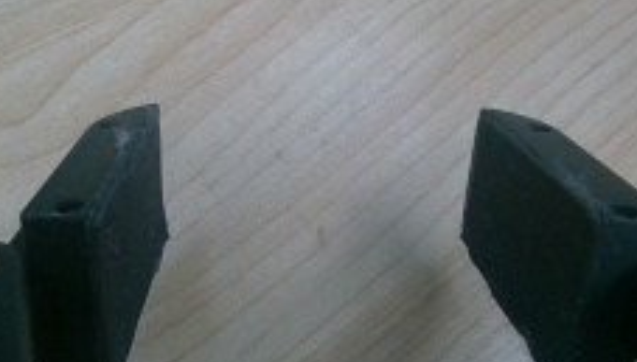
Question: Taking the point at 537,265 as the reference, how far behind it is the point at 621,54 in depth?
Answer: The point at 621,54 is 62 mm farther back.

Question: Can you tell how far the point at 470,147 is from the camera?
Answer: It's about 132 mm away.

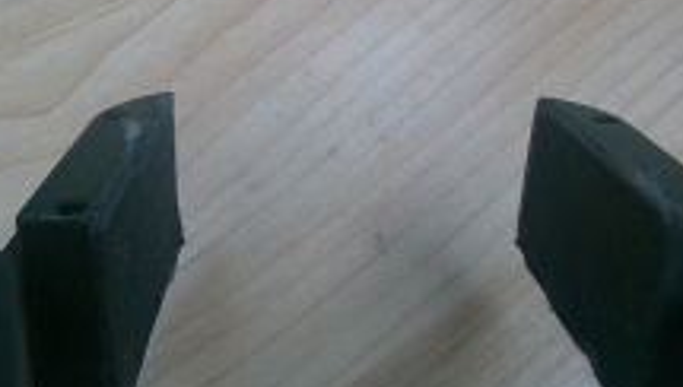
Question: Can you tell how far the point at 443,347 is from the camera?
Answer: It's about 117 mm away.

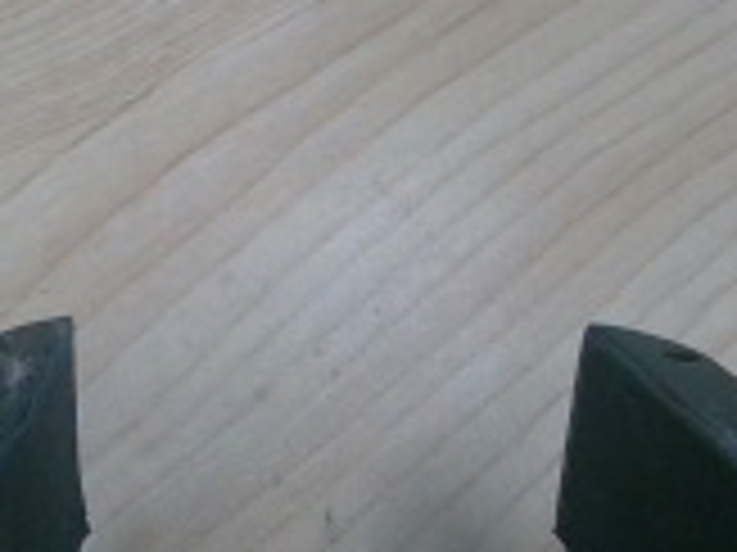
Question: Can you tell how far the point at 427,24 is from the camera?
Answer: It's about 166 mm away.

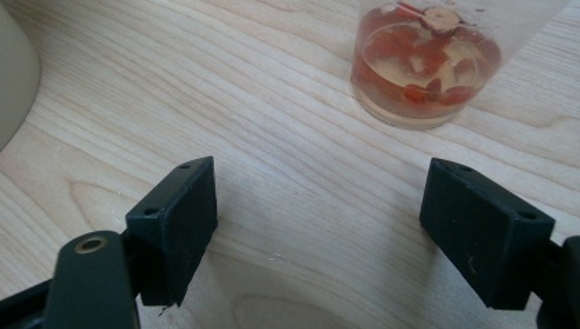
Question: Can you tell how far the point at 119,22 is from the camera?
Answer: It's about 157 mm away.

